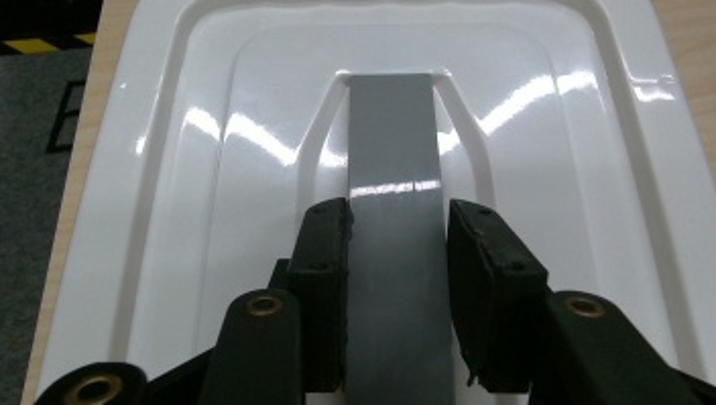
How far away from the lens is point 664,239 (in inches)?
5.73

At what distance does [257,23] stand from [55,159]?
101.5 centimetres

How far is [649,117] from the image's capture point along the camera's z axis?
0.165 m

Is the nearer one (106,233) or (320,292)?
(320,292)

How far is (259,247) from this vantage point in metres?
0.146

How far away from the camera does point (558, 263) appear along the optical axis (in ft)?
0.469

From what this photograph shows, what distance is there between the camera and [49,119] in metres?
1.049

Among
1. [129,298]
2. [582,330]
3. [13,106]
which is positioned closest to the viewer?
[582,330]

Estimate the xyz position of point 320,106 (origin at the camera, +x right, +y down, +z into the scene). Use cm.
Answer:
(-1.5, -3.7, 17.5)

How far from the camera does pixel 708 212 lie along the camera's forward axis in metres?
0.149

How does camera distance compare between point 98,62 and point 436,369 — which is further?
point 98,62

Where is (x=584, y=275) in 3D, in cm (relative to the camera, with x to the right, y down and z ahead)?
(7.5, 2.4, 14.4)

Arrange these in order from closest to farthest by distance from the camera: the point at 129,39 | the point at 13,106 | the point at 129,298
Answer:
the point at 129,298 < the point at 129,39 < the point at 13,106

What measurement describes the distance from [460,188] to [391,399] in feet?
0.275

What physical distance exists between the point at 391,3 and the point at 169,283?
0.479 ft

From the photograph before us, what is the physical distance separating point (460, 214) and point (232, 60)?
13.3cm

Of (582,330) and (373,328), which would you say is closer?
(582,330)

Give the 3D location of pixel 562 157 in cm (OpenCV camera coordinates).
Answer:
(7.6, -1.7, 16.4)

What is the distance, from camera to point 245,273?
0.460ft

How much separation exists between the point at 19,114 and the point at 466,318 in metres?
1.295

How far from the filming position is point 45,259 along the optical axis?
0.874 meters

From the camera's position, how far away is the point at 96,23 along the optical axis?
118.1 cm

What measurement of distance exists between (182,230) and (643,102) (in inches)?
7.02
